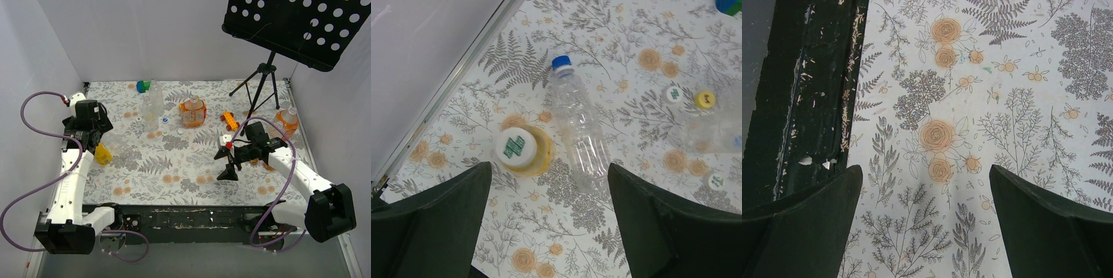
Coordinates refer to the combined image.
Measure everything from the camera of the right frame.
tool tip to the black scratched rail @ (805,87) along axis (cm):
18
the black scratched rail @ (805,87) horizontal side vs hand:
left
